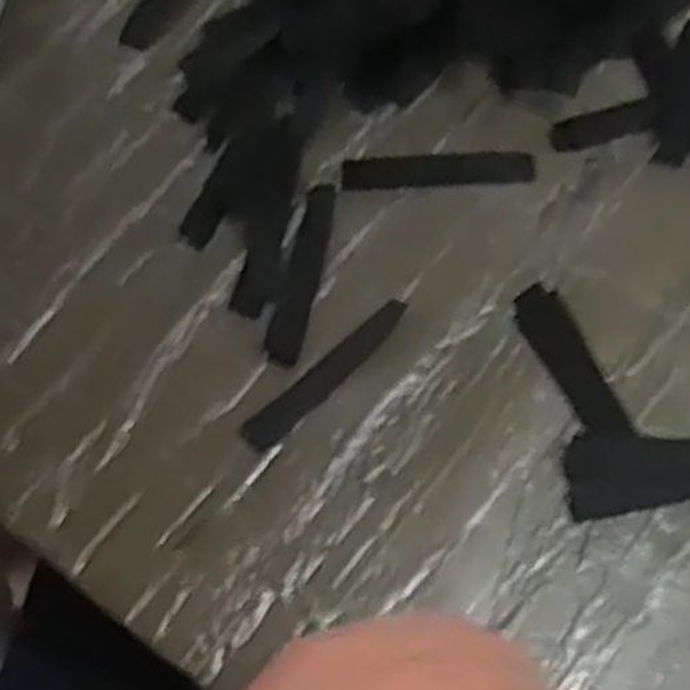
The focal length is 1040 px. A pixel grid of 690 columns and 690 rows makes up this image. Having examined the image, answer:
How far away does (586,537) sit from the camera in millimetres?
421

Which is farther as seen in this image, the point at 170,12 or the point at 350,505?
the point at 170,12

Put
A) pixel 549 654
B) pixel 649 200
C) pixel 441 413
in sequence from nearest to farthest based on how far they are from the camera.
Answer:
pixel 549 654 → pixel 441 413 → pixel 649 200

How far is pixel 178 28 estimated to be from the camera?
0.55m

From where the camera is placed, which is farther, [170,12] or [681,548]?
[170,12]

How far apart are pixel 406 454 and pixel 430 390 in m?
0.03

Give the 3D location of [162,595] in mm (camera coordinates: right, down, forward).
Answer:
(-73, 101, 413)

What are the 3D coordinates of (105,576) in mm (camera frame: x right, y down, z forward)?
(-97, 94, 417)

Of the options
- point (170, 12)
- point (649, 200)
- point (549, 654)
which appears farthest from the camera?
point (170, 12)

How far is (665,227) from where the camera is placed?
488mm

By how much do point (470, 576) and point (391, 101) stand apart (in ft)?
0.80

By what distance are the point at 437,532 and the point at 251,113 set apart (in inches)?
9.11

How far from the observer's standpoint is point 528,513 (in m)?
0.42

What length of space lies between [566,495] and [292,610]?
4.82 inches

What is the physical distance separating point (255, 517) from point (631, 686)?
16.3 cm

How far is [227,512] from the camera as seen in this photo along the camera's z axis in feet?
1.41

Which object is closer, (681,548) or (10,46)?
(681,548)

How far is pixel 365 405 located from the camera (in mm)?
451

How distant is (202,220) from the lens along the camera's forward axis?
49.6cm

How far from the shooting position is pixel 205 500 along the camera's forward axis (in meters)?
0.43

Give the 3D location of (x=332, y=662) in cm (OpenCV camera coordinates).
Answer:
(-0.4, 10.1, 32.5)

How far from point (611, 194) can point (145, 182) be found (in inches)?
8.71

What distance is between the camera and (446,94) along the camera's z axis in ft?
1.74
